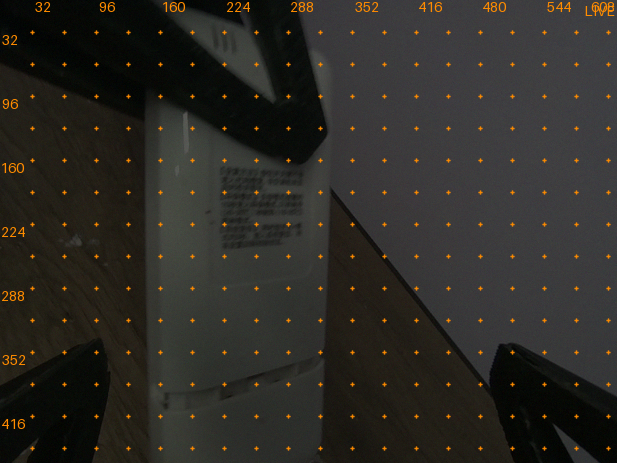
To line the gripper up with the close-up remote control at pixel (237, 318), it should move 20 mm left and 8 mm up.
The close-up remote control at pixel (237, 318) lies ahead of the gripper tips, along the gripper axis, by 9 mm.
